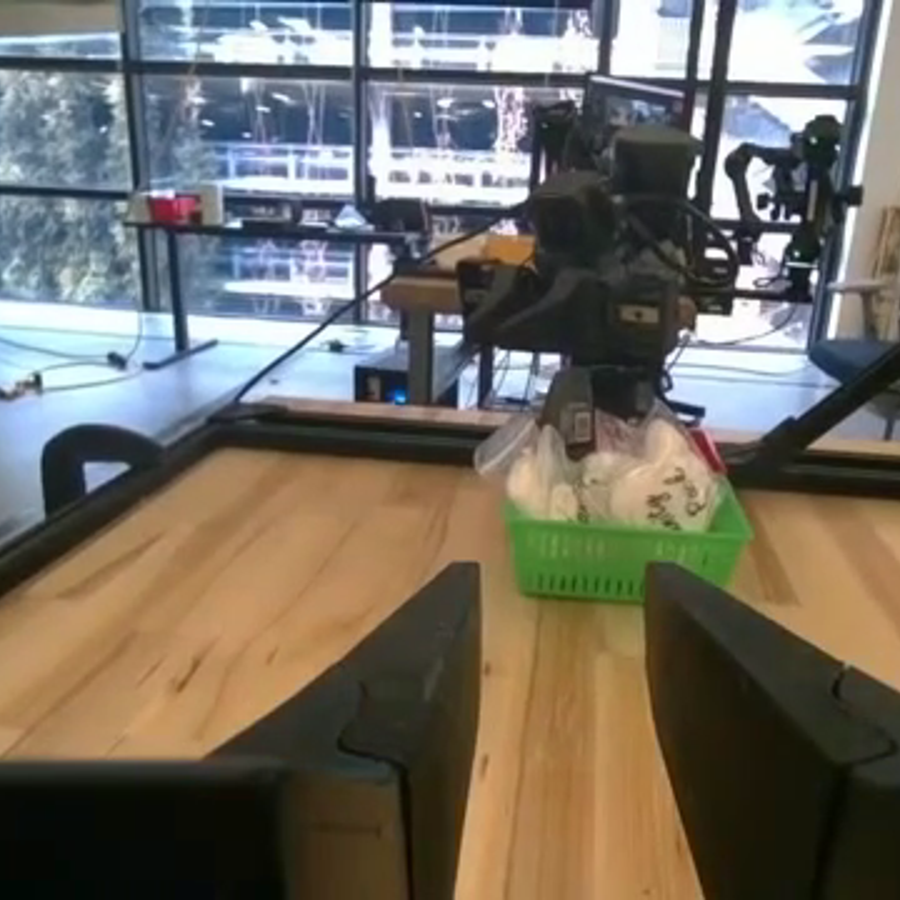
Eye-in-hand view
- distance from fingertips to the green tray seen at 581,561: 398mm
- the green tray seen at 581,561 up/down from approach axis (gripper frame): 176mm down
